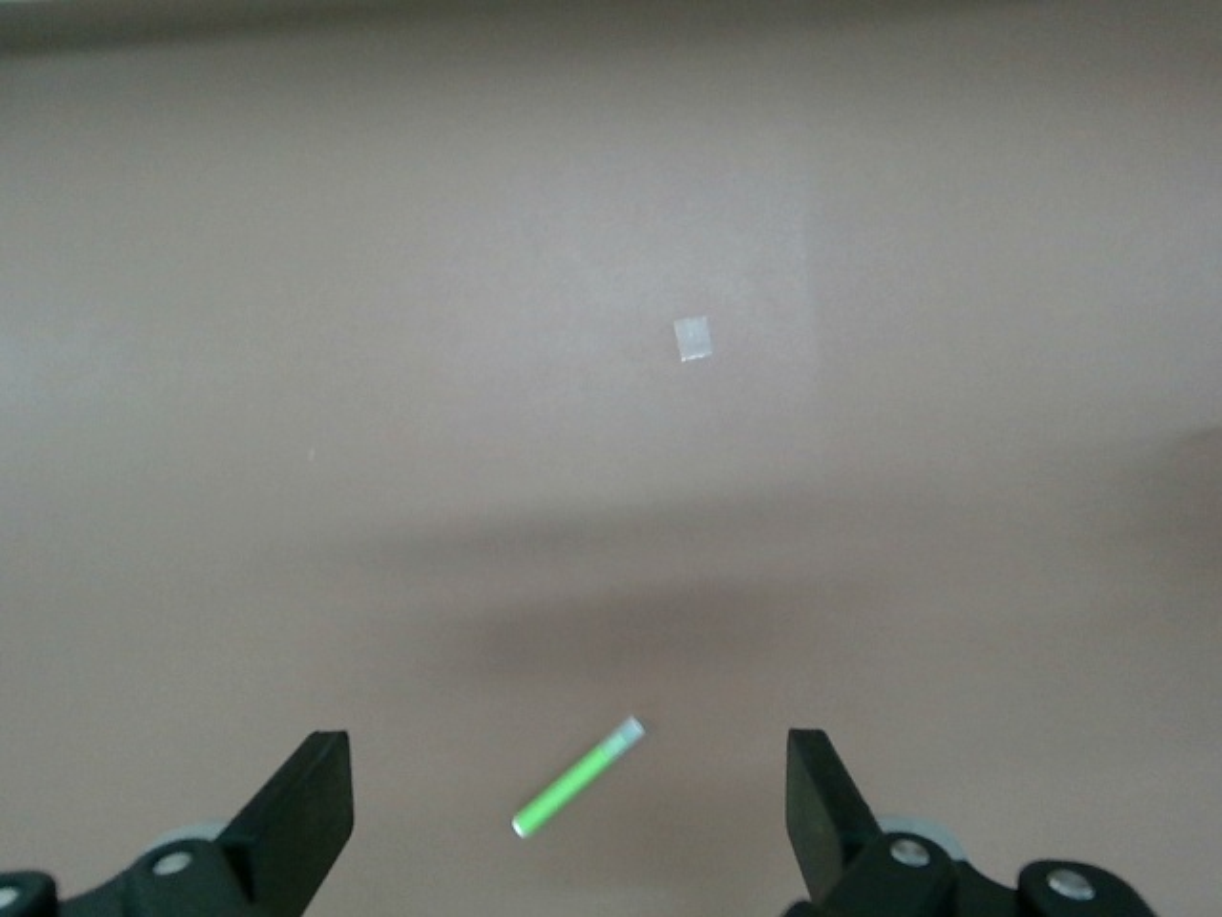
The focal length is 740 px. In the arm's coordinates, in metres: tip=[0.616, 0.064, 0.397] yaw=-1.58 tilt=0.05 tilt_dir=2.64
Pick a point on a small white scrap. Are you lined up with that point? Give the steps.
Small white scrap: at (694, 335)
Where the gripper would land: (616, 477)
Gap right in the picture: about 0.060 m
Gap up in the picture: about 0.106 m
Picture right, in the arm's axes = (cos(yaw), sin(yaw)) = (cos(-1.58), sin(-1.58)) = (-0.009, -1.000)
Picture up, in the arm's axes = (-sin(yaw), cos(yaw)) = (1.000, -0.009)
Move = gap right * picture right + gap up * picture up = 0.060 * (-0.009, -1.000) + 0.106 * (1.000, -0.009) = (0.105, -0.061) m
Goal = tip + move = (0.616, 0.064) + (0.105, -0.061) = (0.721, 0.003) m
Length of the move = sqrt(0.105^2 + (-0.061)^2) = 0.121 m
Lined up (within 0.02 m)? 0.121 >= 0.02, so no
